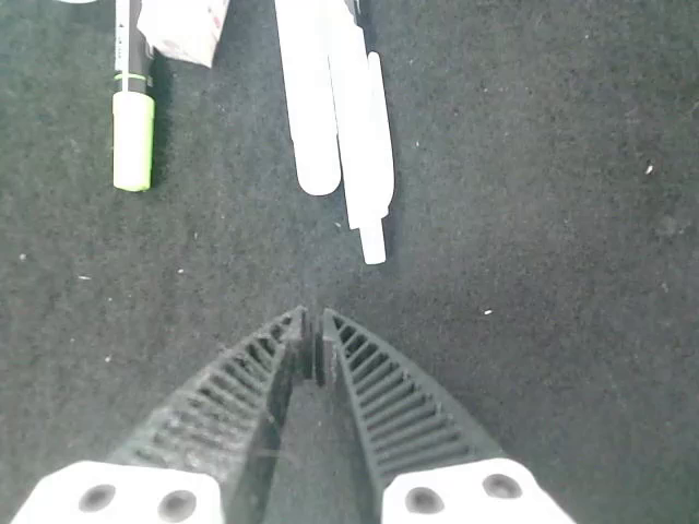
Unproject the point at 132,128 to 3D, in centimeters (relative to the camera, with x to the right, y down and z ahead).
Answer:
(-5.8, -3.5, 13.8)

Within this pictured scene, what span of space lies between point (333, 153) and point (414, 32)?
0.041 meters

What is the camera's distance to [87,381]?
0.141 metres

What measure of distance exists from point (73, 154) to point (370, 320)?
98 mm

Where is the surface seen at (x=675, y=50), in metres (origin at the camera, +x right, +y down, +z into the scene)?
(0.093, -0.057, 0.138)

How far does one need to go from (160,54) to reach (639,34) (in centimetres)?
13.7

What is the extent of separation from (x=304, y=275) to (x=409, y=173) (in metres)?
0.042

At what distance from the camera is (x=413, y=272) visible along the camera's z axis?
0.459 ft

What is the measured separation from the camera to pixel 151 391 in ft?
0.460

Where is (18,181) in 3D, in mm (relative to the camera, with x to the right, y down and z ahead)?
(-94, -21, 143)

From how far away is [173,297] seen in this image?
141 millimetres

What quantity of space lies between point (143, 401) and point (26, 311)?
4.3cm

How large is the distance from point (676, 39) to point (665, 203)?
4.6 centimetres

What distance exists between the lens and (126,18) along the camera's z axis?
0.139 meters

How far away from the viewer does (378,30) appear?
14.4 cm

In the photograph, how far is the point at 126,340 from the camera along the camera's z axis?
141 millimetres

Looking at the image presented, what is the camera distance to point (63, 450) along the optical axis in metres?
0.138

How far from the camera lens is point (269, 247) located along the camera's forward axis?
0.140 meters
